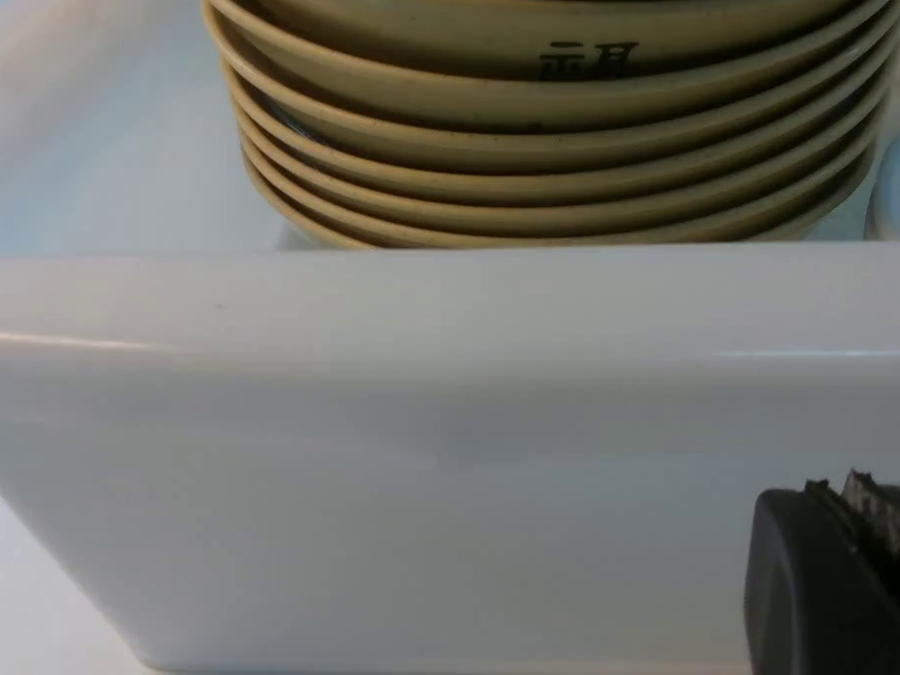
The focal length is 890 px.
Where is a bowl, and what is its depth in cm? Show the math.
Position in the image: (406, 24)
Edge pixels: (274, 21), (824, 21)
Span in the image = 824 - 274 = 550 px
True span ≈ 12.6 cm
Distance from the camera = focal length · true span / span in the image = 890 · 12.6 / 550 = 20.4 cm
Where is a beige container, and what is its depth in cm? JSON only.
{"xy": [385, 91], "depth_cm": 20.6}
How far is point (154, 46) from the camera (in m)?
0.29
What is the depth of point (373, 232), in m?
0.23
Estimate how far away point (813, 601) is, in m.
0.09
